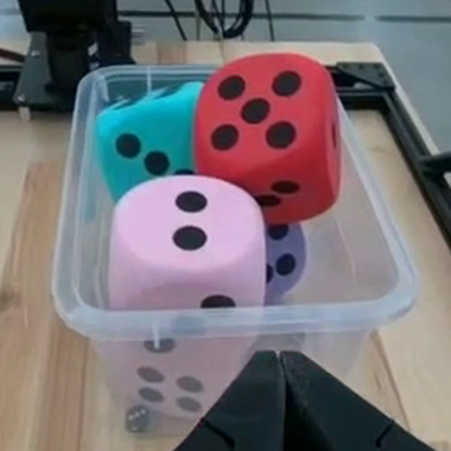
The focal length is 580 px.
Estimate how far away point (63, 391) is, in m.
0.41
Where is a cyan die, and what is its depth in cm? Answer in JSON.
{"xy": [146, 121], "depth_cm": 37.6}
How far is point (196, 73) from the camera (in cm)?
44.4
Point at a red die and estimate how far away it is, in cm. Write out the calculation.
Position in the image: (265, 137)
Edges: (267, 54), (267, 221)
Apparent size = 221 - 54 = 167 px
True size ≈ 9.7 cm
Depth = focal length × true size / apparent size = 580 × 9.7 / 167 = 33.7 cm
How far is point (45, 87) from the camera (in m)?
0.65
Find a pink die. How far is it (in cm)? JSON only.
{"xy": [185, 237], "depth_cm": 29.0}
